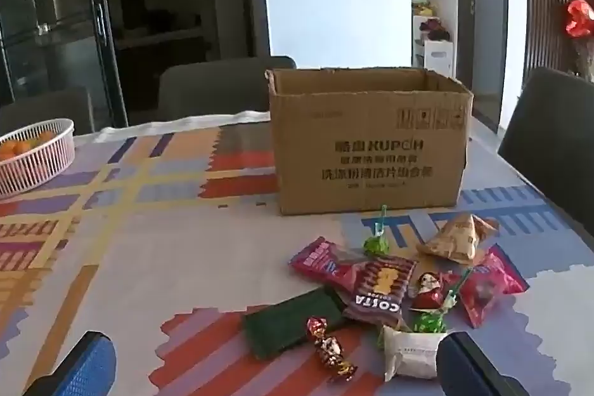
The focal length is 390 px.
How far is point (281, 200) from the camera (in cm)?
46.1
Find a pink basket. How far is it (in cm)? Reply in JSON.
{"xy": [11, 178], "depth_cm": 59.3}
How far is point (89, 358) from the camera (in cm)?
8.9
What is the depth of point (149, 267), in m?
0.407
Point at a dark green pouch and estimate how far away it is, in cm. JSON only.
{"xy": [274, 329], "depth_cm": 31.3}
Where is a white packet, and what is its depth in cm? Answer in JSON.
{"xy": [412, 352], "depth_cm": 25.8}
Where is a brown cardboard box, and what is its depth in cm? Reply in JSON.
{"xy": [366, 137], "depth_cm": 41.3}
